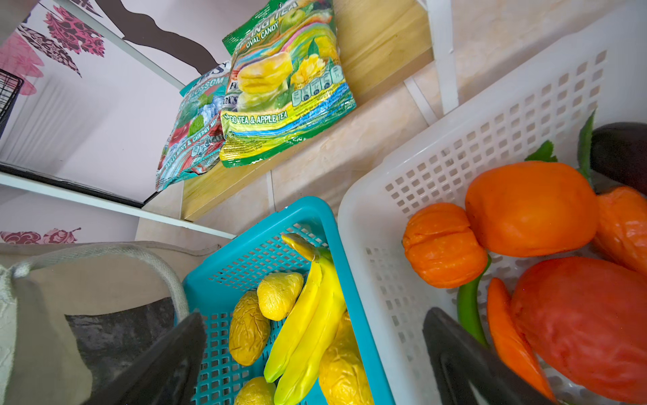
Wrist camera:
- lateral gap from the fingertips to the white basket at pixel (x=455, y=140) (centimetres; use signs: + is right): 11.4
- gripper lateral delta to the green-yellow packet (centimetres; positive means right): -2.1
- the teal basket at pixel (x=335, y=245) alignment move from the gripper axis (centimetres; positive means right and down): [2.1, 4.1]
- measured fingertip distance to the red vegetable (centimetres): 16.0
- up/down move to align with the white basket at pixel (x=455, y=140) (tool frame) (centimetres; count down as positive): -4.1
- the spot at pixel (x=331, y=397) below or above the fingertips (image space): below
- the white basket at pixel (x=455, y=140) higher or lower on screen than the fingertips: higher
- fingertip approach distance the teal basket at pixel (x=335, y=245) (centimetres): 9.7
